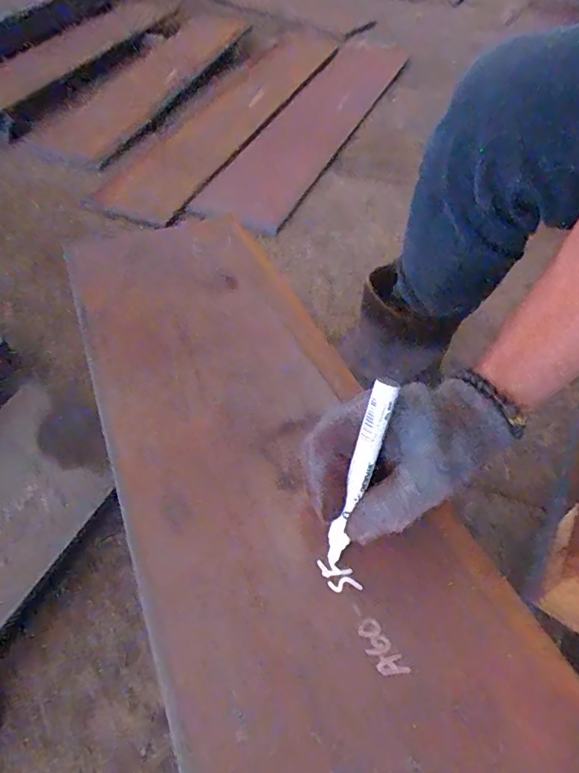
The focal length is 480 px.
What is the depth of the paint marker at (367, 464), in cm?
29.9
